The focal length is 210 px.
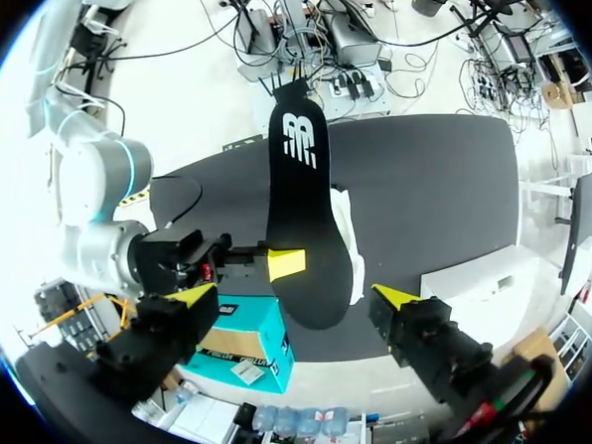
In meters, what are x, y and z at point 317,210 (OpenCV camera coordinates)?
(0.020, -0.011, 0.199)

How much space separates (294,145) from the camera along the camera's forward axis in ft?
0.63

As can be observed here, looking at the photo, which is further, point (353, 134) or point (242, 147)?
point (242, 147)

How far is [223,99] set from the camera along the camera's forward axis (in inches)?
48.29

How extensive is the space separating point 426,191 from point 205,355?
934mm

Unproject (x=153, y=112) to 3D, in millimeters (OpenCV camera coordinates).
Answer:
(-1260, -958, 1345)

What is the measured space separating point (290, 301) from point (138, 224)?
0.20 m

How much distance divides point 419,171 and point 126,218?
242.4 cm

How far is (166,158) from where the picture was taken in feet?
4.63

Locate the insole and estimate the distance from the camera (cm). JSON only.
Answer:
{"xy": [302, 210], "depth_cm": 19.9}

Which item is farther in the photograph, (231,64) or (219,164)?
(231,64)

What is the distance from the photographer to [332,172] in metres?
0.47

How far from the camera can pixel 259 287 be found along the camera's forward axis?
571mm

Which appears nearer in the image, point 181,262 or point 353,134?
point 181,262

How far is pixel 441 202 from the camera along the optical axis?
42.9cm

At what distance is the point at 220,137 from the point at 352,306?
1.31m

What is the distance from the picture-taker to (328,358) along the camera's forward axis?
0.59 meters

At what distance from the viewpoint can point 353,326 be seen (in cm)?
54.4
